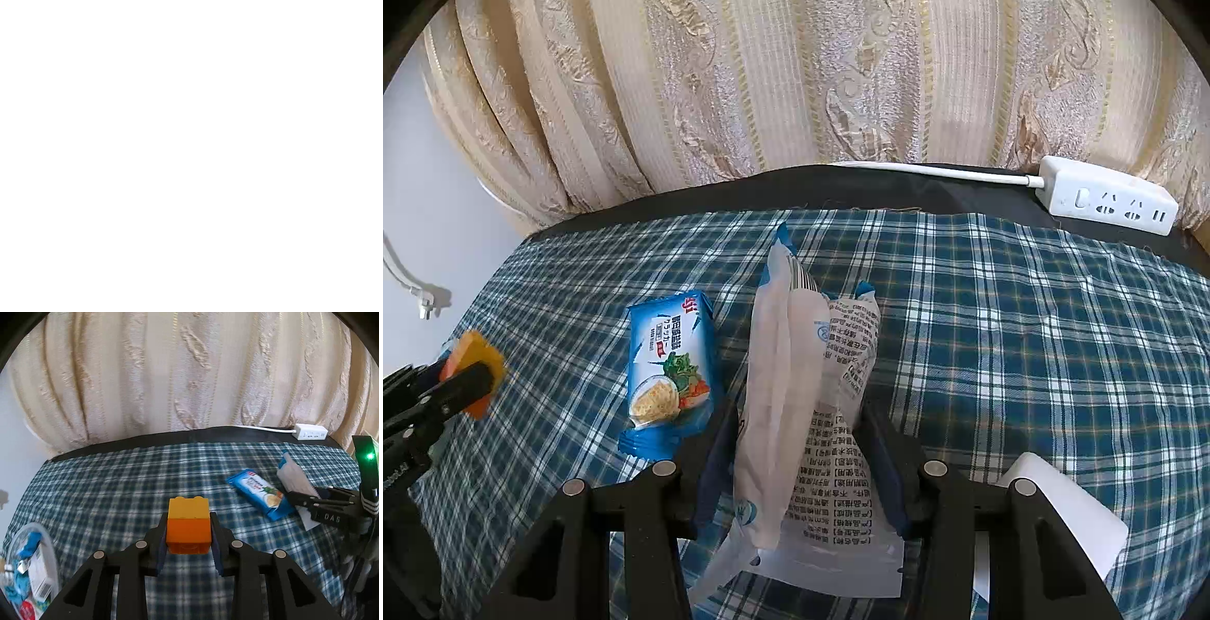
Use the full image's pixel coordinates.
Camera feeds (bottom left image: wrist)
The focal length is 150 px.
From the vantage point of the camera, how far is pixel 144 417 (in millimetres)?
327

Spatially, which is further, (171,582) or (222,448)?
(222,448)

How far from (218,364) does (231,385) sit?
6.2cm

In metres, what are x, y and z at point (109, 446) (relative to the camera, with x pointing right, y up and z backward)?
(-0.226, 0.089, -0.355)

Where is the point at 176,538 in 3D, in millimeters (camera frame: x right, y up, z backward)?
(-9, -40, -90)

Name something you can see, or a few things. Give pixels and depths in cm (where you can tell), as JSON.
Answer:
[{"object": "clear round container", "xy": [31, 567]}, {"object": "blue packet", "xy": [258, 492], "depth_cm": 19.4}]

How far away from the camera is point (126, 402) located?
0.928 ft

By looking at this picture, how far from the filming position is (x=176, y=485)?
24.1 cm

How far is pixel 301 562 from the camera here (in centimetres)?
12.6

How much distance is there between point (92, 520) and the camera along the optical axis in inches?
7.59

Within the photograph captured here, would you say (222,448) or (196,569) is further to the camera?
(222,448)

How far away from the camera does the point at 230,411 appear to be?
0.337 meters

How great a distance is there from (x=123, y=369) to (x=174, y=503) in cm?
29.6

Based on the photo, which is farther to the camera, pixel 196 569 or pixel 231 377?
pixel 231 377

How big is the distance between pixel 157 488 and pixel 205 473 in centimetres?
8.8

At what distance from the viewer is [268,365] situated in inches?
9.01

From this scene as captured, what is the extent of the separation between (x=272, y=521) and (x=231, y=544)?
0.474ft

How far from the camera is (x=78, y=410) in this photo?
263mm
